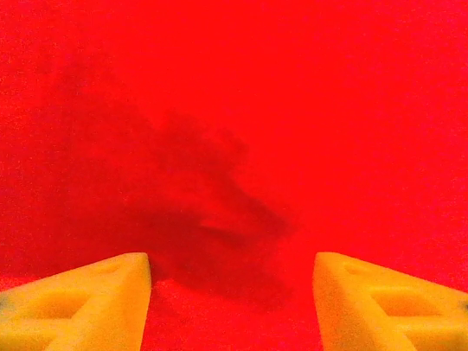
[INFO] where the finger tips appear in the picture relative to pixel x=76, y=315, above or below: Above
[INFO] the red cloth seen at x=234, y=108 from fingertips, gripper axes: Right: 0.1 centimetres, up: 3.9 centimetres, forward: 2.3 centimetres
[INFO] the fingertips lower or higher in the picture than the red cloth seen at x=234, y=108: Lower
